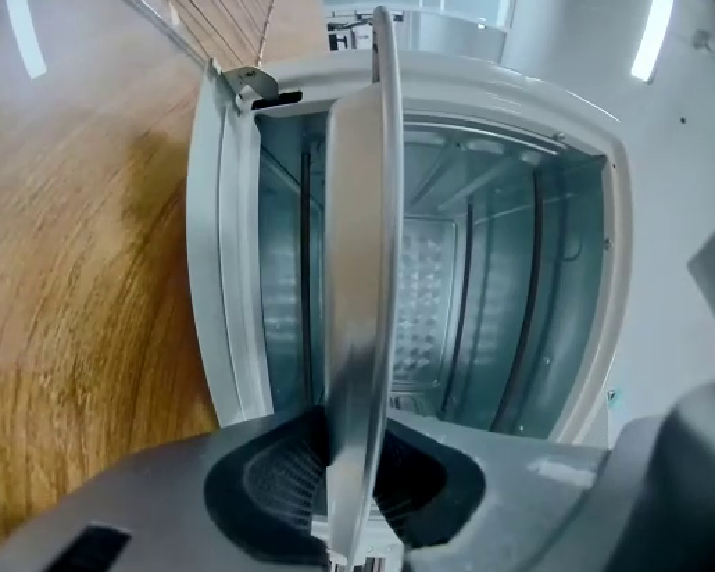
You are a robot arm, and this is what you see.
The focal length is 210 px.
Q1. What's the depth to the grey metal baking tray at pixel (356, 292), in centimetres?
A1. 6.4cm

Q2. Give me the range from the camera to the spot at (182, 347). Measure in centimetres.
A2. 8.1cm

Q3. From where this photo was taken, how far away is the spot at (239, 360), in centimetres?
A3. 8.8cm

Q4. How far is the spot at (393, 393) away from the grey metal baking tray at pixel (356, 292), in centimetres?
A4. 34.8cm

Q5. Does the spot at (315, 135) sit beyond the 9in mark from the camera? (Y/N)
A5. N

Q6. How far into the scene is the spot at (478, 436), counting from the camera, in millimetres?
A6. 57mm

